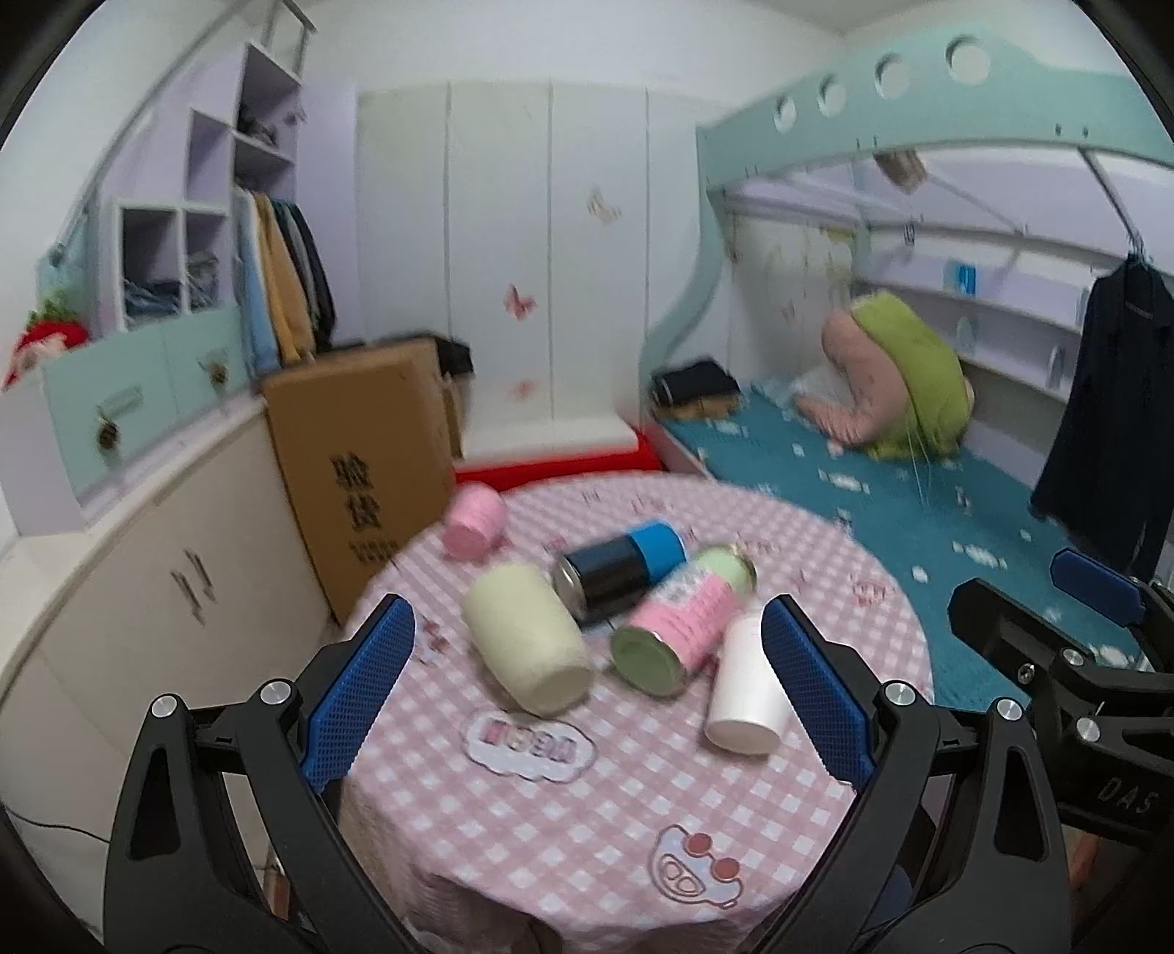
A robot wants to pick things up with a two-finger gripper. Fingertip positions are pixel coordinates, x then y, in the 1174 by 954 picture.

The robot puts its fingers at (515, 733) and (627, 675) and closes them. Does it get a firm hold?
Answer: No

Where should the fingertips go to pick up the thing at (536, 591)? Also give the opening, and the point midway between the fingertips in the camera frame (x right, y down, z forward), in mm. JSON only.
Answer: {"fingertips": [[473, 658], [579, 616]], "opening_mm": 89, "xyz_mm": [-45, 123, 318]}

